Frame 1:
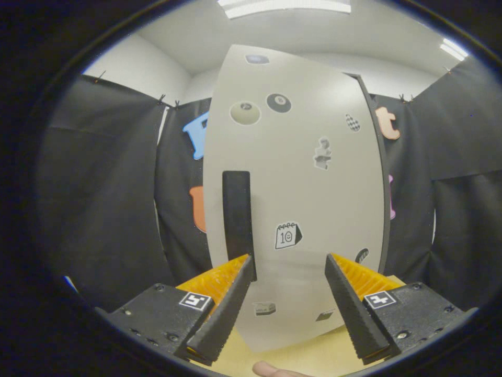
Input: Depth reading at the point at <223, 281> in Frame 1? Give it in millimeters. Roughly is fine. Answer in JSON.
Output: {"result_mm": 108}
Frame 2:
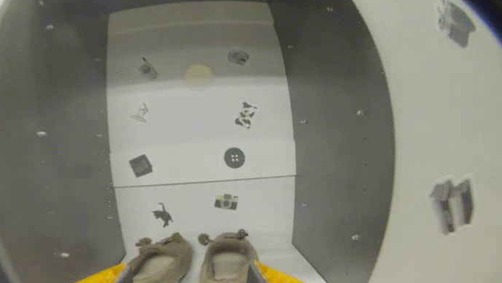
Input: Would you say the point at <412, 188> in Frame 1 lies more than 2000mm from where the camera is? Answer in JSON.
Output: {"result": false}
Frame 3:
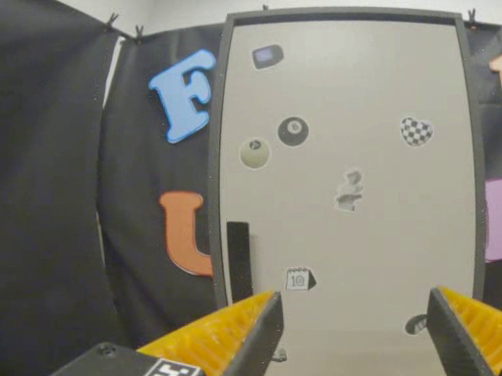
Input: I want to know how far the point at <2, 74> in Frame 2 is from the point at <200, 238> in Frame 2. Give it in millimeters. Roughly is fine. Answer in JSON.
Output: {"result_mm": 442}
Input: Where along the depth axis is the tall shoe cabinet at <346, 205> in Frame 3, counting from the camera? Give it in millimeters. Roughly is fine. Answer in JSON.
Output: {"result_mm": 400}
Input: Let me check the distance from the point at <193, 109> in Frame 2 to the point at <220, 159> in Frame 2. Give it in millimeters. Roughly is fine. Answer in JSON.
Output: {"result_mm": 119}
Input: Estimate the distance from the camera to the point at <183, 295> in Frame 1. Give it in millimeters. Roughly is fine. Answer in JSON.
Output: {"result_mm": 71}
